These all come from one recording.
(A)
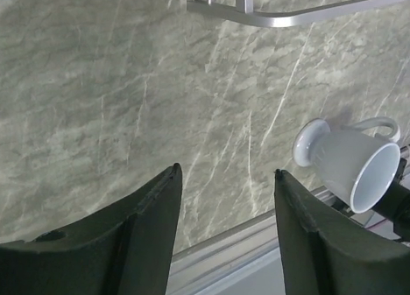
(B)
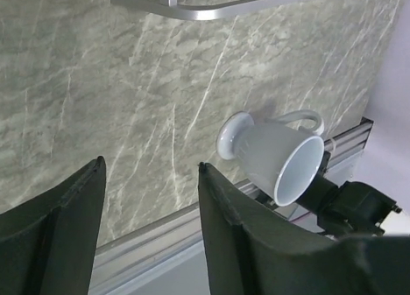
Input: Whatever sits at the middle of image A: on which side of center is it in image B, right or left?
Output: left
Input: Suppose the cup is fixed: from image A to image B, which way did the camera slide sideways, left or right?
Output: right
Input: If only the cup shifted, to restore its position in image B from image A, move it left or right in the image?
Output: left
